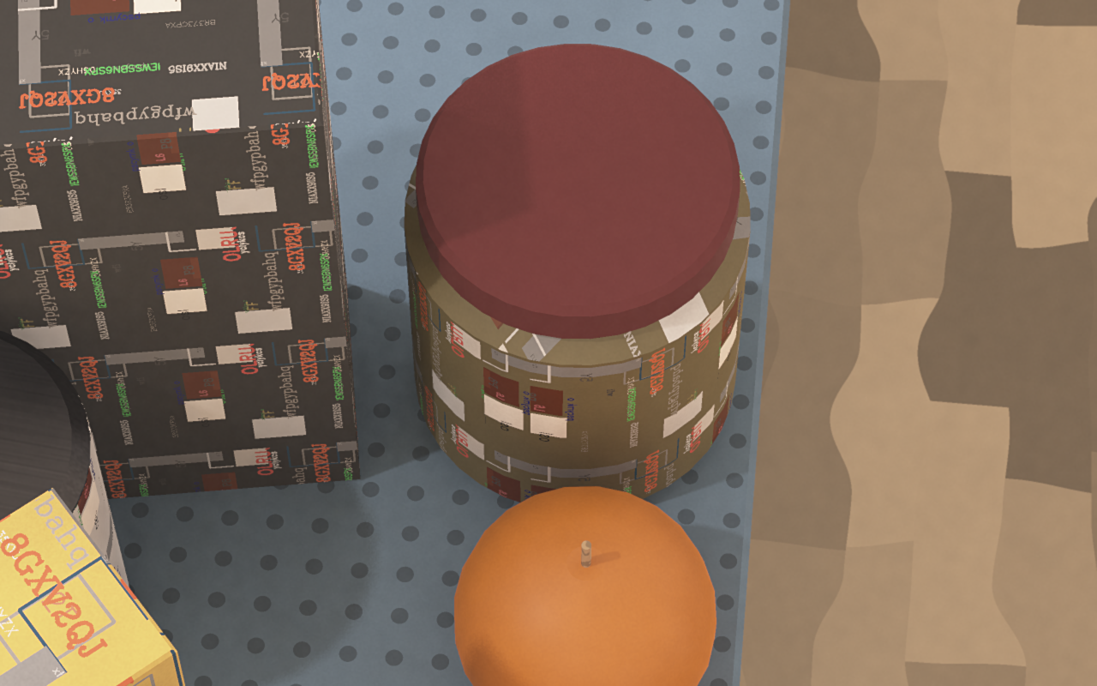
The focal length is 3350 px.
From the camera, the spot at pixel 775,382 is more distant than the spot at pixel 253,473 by 3.1 feet.
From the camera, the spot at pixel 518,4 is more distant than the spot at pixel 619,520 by 0.5 feet.
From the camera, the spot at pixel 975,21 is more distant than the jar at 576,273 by 3.7 feet.
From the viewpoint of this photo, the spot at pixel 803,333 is 6.1 feet away.
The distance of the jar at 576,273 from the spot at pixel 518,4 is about 0.6 feet.
